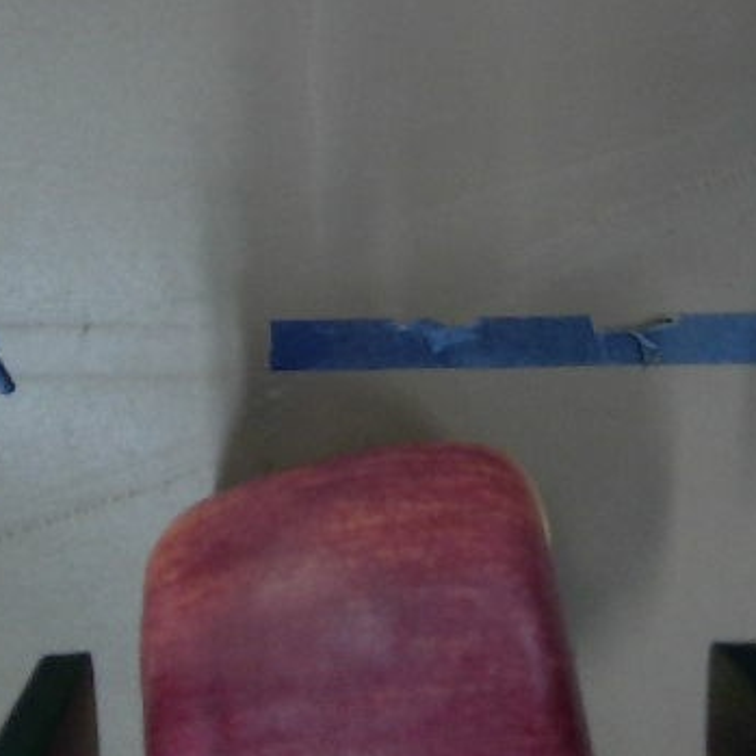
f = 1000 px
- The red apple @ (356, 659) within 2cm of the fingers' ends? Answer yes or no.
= No.
